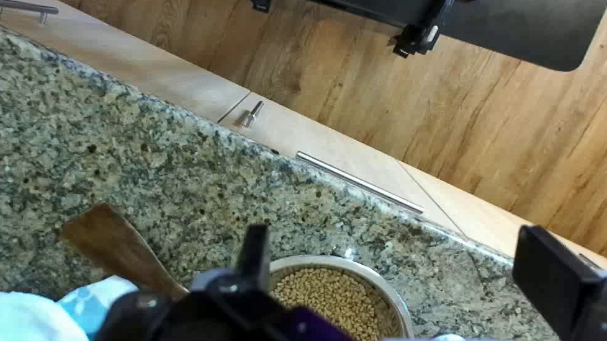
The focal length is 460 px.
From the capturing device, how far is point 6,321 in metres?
0.54

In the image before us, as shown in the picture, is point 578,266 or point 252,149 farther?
point 252,149

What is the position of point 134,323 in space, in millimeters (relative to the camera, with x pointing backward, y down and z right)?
(-98, 33, -37)

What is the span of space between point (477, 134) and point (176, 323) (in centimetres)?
146.6

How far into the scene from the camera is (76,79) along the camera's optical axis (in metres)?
0.53

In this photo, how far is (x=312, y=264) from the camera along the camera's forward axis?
521mm

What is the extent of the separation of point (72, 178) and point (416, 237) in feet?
1.43

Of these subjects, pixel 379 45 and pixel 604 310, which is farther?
pixel 379 45

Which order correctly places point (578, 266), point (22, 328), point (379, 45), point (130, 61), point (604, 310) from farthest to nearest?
point (379, 45) > point (130, 61) > point (22, 328) > point (578, 266) > point (604, 310)

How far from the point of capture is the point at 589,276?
12.4 cm

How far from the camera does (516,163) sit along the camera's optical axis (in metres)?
1.47

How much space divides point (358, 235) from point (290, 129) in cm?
51.1

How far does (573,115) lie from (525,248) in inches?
59.55

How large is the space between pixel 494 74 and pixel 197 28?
0.90 m

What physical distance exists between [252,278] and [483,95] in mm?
1435

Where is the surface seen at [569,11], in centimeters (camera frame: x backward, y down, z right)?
(-58.0, -19.9, 33.3)

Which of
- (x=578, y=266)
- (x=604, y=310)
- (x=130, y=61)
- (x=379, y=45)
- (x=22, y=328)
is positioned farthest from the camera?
(x=379, y=45)

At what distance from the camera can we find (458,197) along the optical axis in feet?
4.22

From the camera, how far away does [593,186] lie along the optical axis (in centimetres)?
150.0

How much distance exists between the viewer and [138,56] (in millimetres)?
978

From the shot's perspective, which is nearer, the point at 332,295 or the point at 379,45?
the point at 332,295

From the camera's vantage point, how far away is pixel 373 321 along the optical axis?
584 mm

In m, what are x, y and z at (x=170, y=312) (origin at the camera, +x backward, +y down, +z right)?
(-0.107, 0.034, -0.031)
